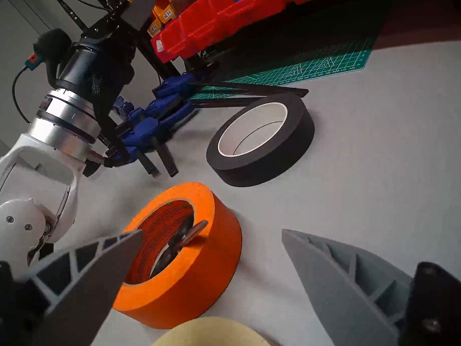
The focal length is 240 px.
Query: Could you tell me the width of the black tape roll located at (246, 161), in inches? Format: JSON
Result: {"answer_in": 3.9}
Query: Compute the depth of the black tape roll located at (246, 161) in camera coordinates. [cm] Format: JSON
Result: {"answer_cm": 20.9}
